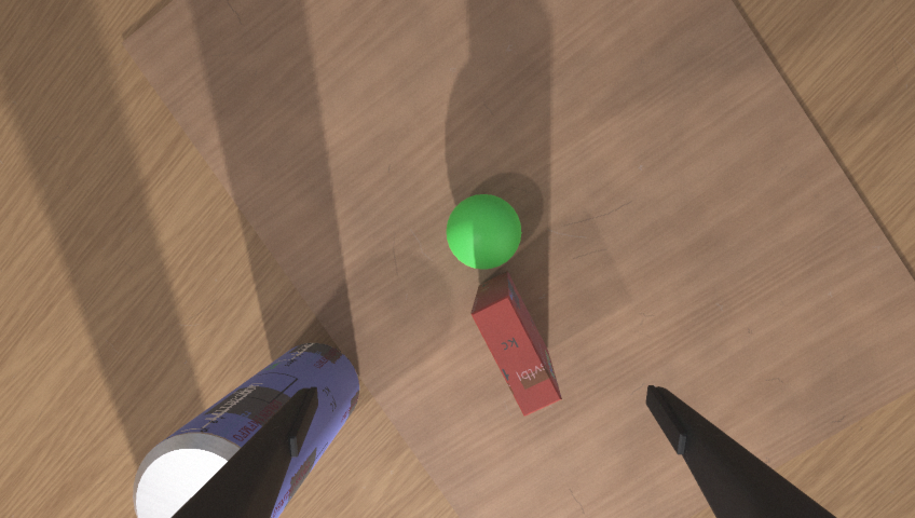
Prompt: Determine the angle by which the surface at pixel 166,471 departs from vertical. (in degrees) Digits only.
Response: 90

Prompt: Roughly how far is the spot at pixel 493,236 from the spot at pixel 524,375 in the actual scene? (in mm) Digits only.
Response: 71

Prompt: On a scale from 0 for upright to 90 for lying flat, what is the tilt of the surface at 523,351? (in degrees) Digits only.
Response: 90

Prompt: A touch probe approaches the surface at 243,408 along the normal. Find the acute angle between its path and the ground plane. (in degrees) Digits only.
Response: 0

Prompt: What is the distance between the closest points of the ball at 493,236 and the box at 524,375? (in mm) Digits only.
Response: 7

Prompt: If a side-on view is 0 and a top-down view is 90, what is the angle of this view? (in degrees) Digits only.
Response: 82

